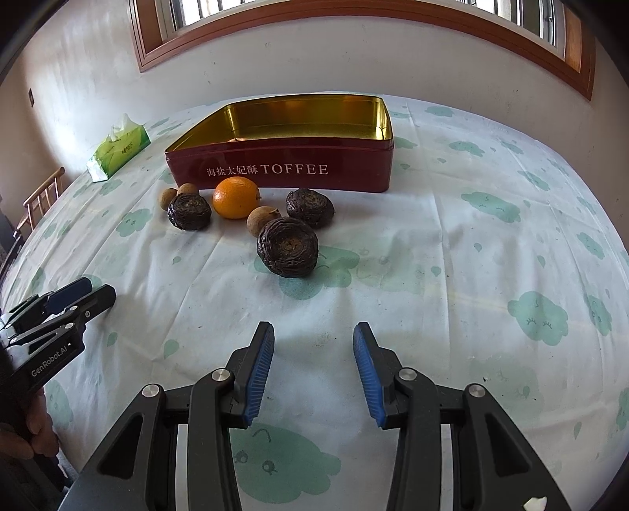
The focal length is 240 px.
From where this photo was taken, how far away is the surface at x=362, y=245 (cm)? 16.8cm
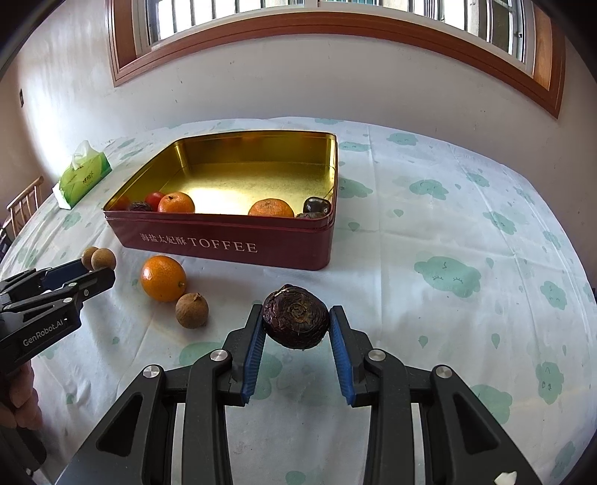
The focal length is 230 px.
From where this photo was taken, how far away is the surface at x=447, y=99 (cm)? 39.3cm
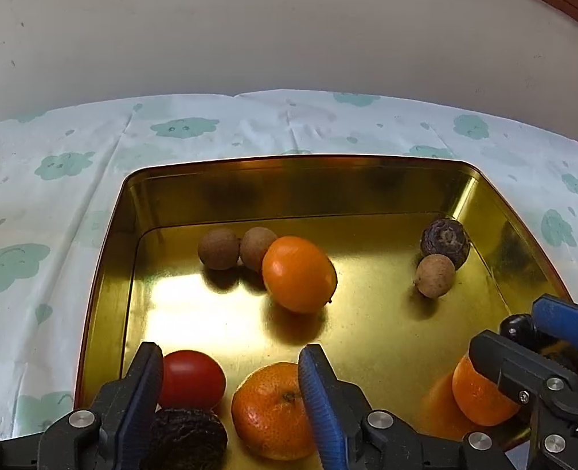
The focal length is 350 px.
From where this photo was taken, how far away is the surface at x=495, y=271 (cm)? 21.6cm
